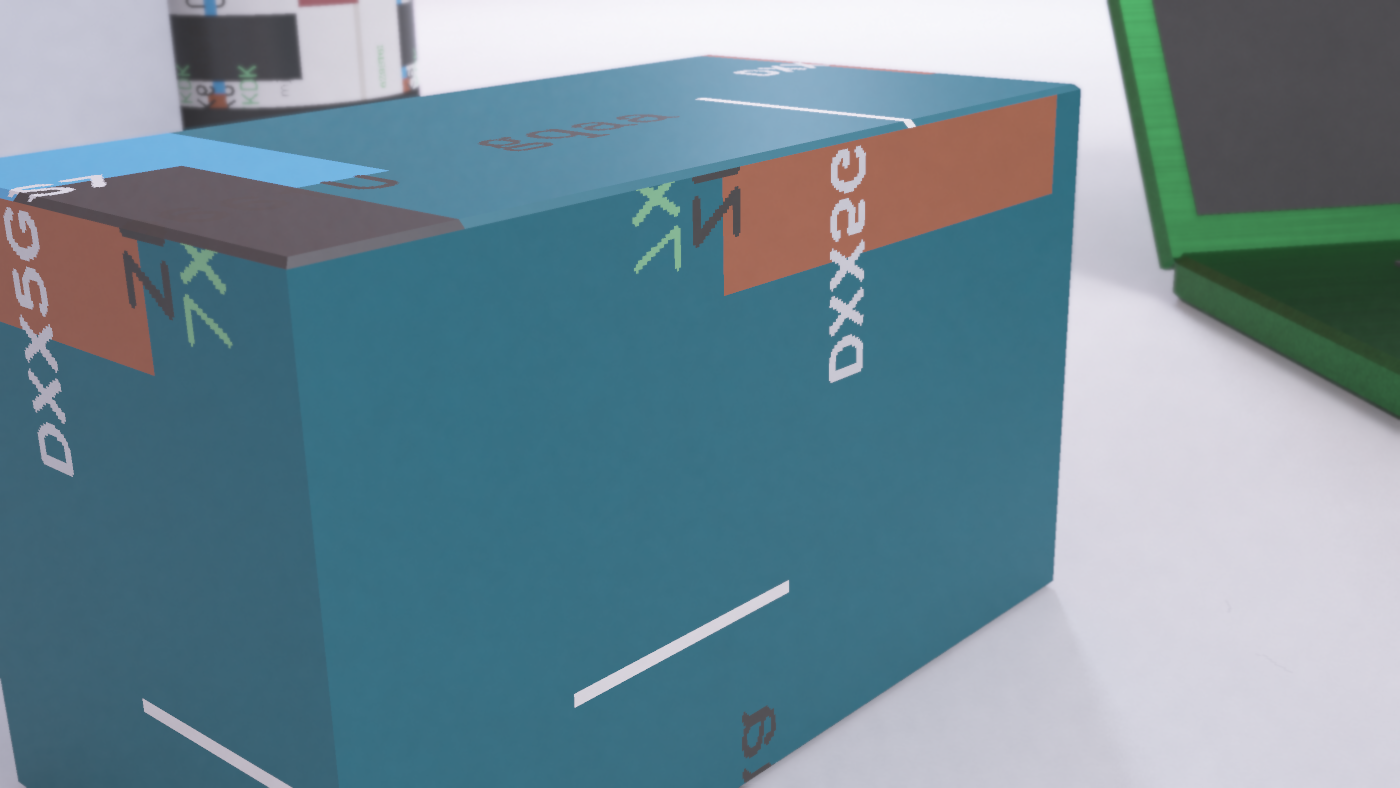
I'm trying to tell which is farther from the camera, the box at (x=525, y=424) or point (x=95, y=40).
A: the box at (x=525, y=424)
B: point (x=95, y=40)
B: point (x=95, y=40)
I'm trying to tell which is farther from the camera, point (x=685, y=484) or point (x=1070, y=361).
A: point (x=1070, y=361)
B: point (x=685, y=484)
A: point (x=1070, y=361)
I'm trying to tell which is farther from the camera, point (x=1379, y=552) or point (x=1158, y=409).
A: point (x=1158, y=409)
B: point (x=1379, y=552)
A: point (x=1158, y=409)
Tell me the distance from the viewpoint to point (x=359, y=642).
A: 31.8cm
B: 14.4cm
B: 14.4cm
